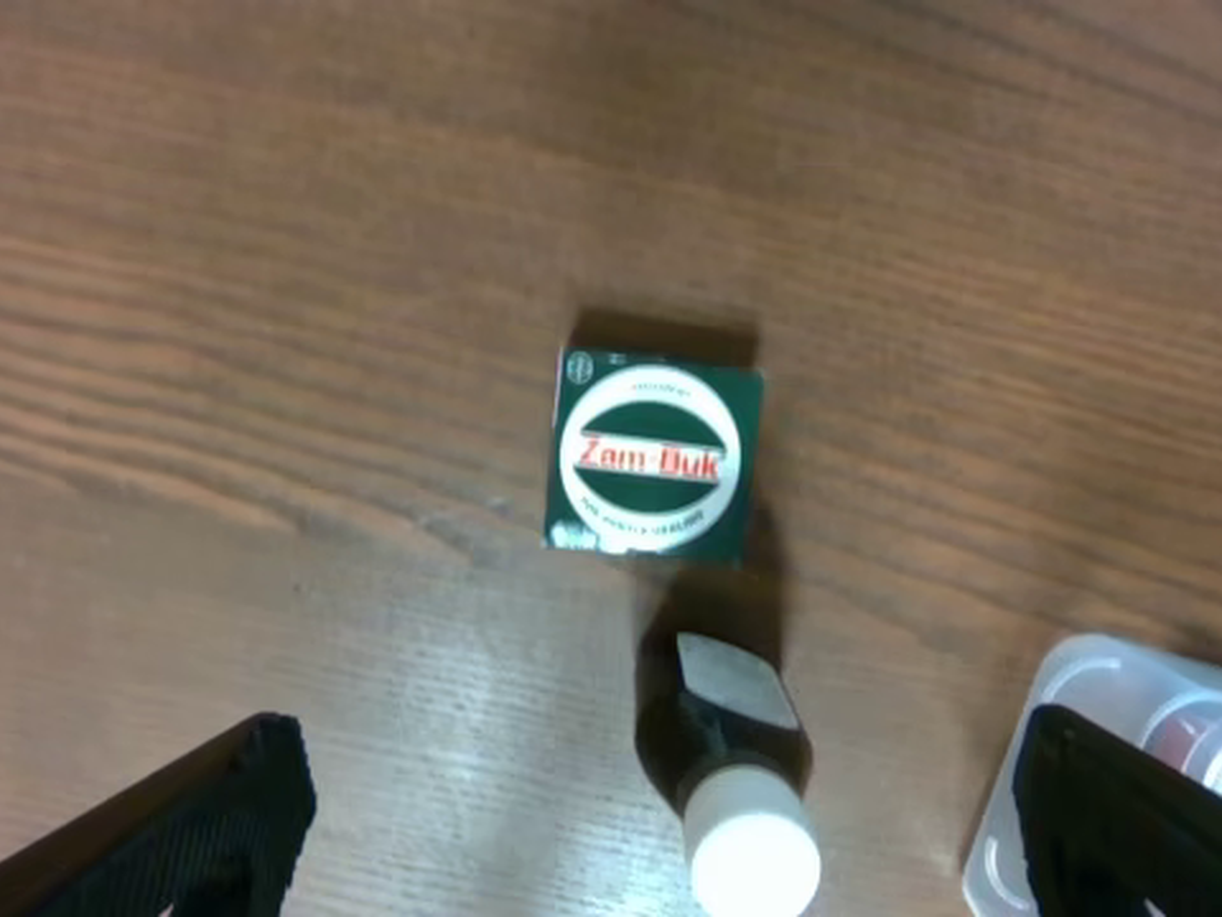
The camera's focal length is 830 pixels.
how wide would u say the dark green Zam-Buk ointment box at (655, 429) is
roughly 6.1 cm
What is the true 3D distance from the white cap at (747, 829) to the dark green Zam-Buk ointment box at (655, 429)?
roughly 11.8 cm
